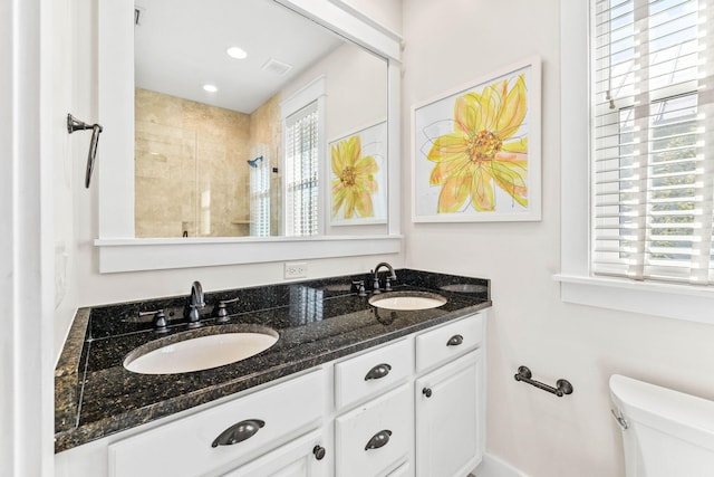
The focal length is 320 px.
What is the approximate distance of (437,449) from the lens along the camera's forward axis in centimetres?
137

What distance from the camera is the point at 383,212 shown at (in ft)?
6.62

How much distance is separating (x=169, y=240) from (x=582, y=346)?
1687 mm

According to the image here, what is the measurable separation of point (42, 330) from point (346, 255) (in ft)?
4.75

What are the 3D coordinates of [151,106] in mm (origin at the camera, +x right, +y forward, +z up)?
(-767, 1207, 490)

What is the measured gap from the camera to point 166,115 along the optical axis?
1240 millimetres

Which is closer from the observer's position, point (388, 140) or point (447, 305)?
point (447, 305)

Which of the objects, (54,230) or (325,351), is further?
(325,351)

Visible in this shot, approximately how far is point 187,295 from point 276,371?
24.4 inches

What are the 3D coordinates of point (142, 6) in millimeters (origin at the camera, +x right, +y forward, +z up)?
(-784, 1183, 847)

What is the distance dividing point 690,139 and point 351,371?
1344 millimetres

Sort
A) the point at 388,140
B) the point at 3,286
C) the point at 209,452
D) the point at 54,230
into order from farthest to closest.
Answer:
the point at 388,140, the point at 209,452, the point at 54,230, the point at 3,286

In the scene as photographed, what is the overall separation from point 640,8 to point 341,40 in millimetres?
1296

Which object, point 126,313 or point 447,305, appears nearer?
point 126,313

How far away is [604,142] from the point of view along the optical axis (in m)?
1.27

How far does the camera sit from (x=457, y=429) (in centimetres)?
147

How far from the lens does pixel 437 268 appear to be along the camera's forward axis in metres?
1.88

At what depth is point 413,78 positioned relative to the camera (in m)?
1.99

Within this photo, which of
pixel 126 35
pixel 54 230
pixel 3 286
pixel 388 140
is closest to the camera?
pixel 3 286

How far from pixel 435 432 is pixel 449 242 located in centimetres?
93

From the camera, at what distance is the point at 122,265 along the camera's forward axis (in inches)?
44.5

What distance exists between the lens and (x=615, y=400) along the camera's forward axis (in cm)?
109

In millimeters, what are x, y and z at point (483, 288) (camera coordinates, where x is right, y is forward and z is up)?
(641, 1640, -254)
